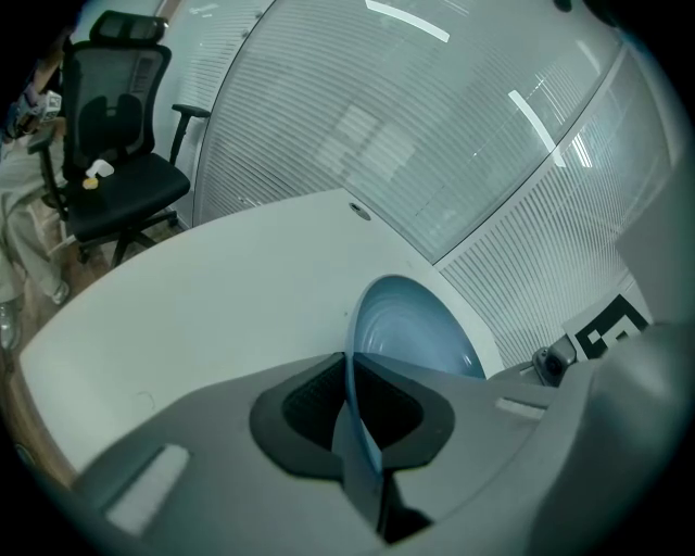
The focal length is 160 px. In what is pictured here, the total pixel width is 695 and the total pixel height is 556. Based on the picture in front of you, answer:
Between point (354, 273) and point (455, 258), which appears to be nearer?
point (354, 273)

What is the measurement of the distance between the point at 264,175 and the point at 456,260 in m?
0.77

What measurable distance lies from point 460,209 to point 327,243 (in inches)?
17.87

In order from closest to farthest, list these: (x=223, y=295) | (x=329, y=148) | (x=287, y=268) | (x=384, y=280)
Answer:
(x=223, y=295), (x=287, y=268), (x=384, y=280), (x=329, y=148)

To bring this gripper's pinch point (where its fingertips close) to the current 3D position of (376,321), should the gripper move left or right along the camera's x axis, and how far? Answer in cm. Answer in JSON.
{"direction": "right", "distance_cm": 2.2}

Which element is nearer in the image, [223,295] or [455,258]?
[223,295]

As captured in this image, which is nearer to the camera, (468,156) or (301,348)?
(301,348)

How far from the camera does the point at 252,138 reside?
18.19 inches

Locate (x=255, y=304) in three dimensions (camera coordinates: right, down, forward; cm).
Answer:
(-6.7, 2.1, 11.0)

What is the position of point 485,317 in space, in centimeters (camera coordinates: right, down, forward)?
(58.4, 17.6, 56.5)

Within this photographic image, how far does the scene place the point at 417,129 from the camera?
13.49 inches

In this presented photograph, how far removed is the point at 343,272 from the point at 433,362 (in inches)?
6.78

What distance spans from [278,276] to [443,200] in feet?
1.66

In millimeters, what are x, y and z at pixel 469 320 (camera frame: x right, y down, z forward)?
(382, 141, 438)

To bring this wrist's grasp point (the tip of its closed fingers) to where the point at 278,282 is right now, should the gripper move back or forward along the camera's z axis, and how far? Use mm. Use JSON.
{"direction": "forward", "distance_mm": 23}

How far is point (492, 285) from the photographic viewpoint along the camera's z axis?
50.0 cm

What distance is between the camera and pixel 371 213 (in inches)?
17.83

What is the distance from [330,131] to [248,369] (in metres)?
0.59

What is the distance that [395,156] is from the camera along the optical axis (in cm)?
40.1

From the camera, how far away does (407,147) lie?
0.38m

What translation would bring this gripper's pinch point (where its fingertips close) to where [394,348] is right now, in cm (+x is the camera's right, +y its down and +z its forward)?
(4.4, 2.8, 6.3)

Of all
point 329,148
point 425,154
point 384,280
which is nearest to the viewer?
point 384,280

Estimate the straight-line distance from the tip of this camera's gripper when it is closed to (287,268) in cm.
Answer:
9.7

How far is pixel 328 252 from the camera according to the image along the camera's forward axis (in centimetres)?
20.6

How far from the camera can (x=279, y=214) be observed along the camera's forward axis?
189 millimetres

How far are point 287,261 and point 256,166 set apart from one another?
2.065 ft

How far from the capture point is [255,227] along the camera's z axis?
15.2 cm
